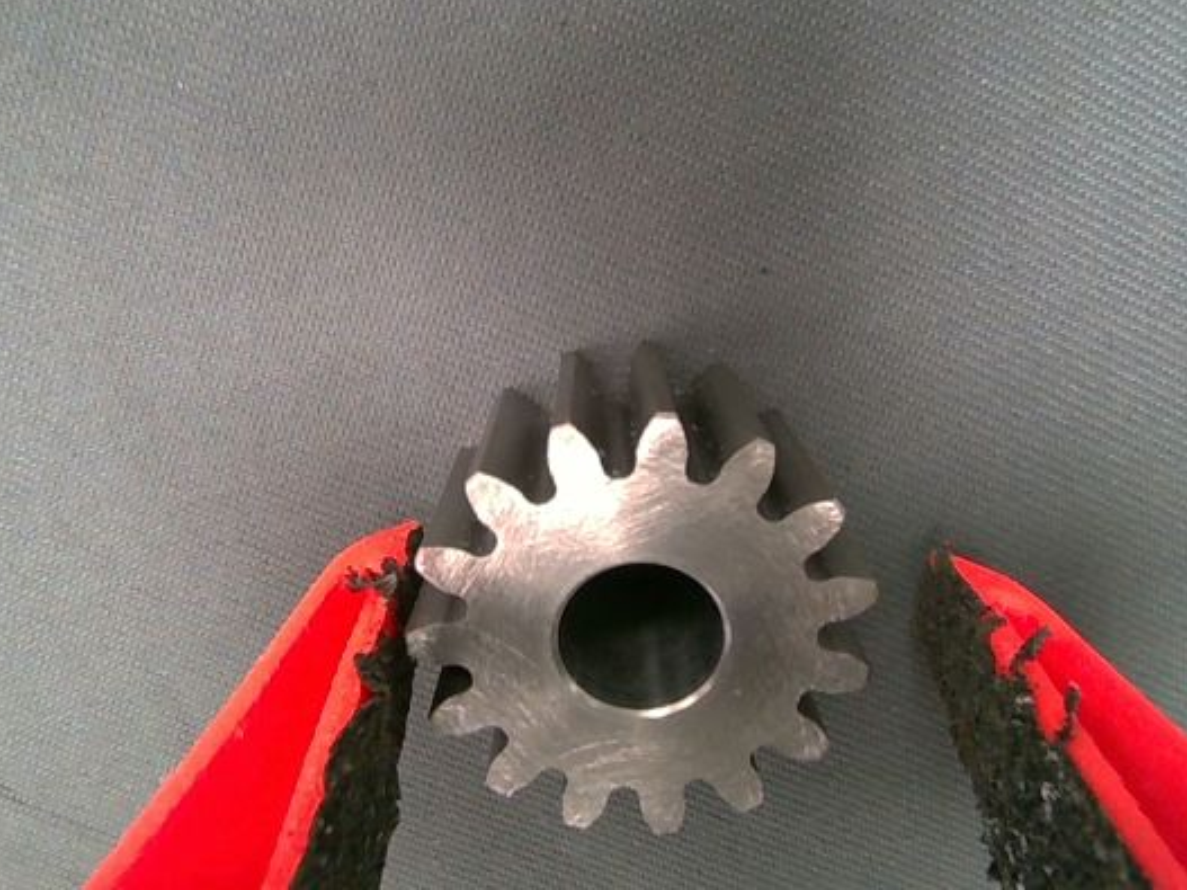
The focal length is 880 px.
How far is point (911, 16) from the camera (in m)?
0.09
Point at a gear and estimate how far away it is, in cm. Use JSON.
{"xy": [634, 591], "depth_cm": 8.9}
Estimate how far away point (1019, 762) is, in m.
0.07
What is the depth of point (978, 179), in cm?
9.1
